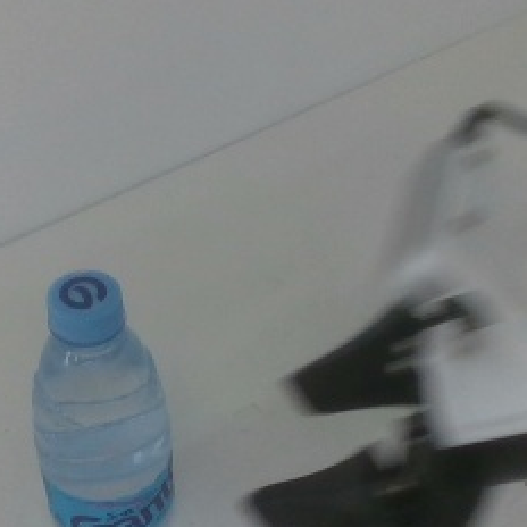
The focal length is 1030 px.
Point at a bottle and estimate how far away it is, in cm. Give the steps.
Location: (103, 428)
Opposite edges: (35, 424), (165, 405)
Size in pixels = sqrt((165 - 35)^2 + (424 - 405)^2) = 131 px
Physical size ≈ 6.0 cm
Distance = focal length * physical size / size in pixels = 1030 * 6.0 / 131 = 47.2 cm
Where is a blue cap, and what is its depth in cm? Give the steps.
Location: (87, 310)
Opposite edges: (48, 307), (123, 307)
Size in pixels = 123 - 48 = 75 px
Physical size ≈ 3.1 cm
Distance = focal length * physical size / size in pixels = 1030 * 3.1 / 75 = 42.6 cm
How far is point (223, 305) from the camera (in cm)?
65.8
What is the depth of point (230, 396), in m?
0.606
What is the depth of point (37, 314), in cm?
65.7
